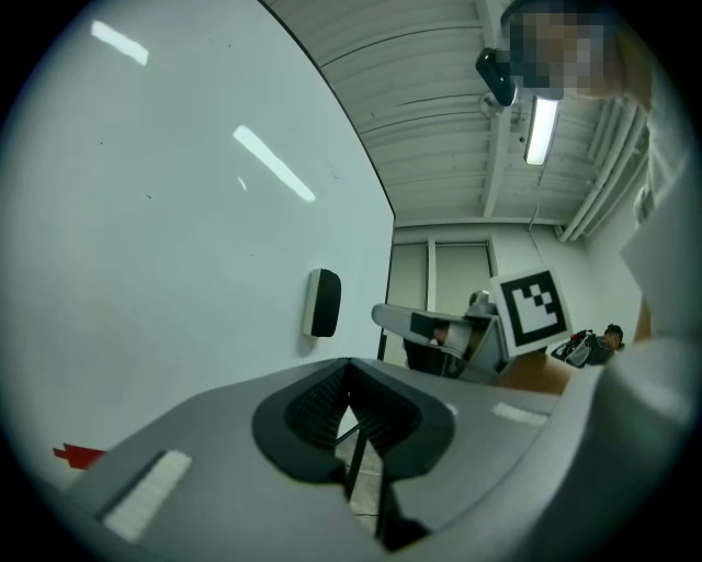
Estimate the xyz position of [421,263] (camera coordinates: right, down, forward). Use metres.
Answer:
(0.793, -0.180, 1.783)

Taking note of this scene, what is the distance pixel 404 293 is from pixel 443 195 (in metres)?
1.129

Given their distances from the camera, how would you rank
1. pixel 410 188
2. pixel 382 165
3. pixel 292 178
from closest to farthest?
pixel 292 178 → pixel 382 165 → pixel 410 188

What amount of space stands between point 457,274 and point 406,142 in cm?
137.3

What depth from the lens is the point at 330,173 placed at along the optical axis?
0.943ft

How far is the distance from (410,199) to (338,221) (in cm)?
168.0

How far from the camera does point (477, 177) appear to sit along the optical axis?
117.1 centimetres

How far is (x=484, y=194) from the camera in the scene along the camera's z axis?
1.253m

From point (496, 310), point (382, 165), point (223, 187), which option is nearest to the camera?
point (496, 310)

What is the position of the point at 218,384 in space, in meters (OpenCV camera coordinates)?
(-0.139, 0.110, 0.128)

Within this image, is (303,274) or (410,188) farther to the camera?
(410,188)

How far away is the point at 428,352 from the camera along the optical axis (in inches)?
5.70

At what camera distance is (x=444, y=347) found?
0.424 ft

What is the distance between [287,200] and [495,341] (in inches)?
10.81

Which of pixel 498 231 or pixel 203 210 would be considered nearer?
pixel 203 210

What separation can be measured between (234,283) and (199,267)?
0.039 meters

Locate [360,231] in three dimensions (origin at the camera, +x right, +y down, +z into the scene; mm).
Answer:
(22, -121, 400)

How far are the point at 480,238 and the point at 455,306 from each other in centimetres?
82.9

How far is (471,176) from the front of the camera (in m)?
1.187

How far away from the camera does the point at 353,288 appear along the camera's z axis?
380 millimetres

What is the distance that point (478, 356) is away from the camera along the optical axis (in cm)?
10.2

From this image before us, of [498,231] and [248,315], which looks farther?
[498,231]

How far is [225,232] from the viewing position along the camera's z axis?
0.140 metres
